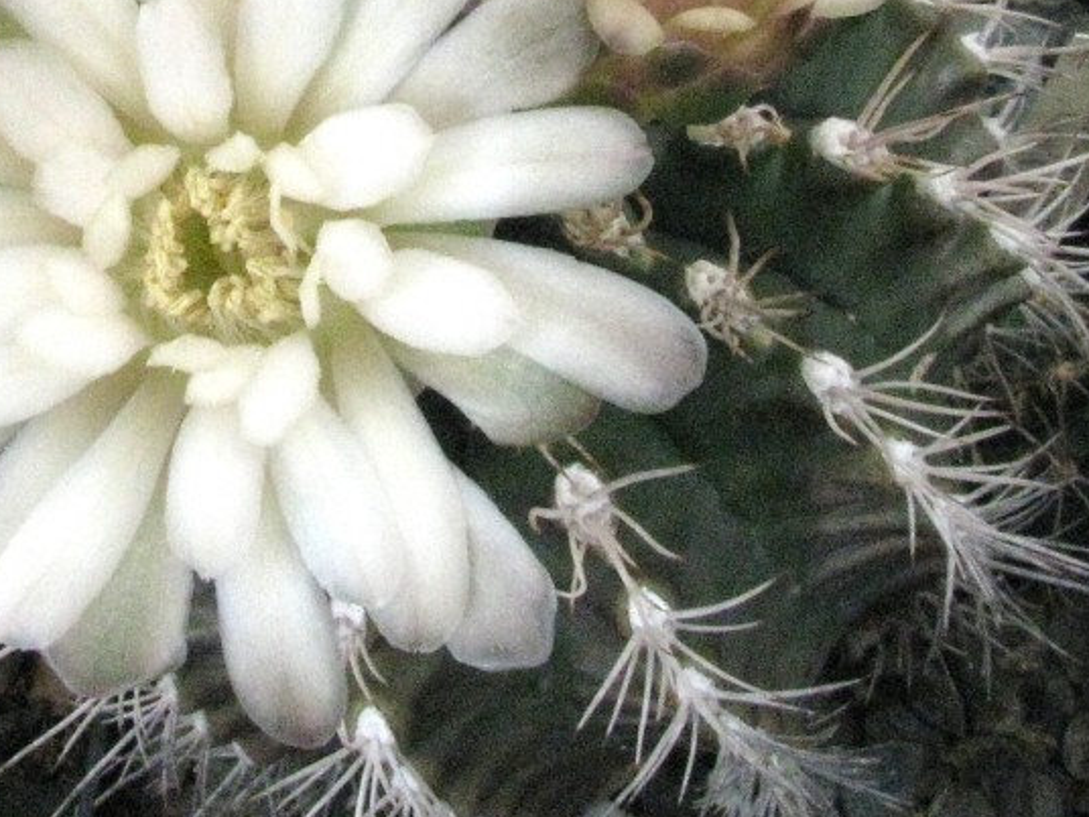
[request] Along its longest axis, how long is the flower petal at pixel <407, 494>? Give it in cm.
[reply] 1.8 cm
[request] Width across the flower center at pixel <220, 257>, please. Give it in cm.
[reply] 1.2 cm
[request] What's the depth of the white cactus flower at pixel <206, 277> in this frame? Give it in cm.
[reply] 18.0 cm
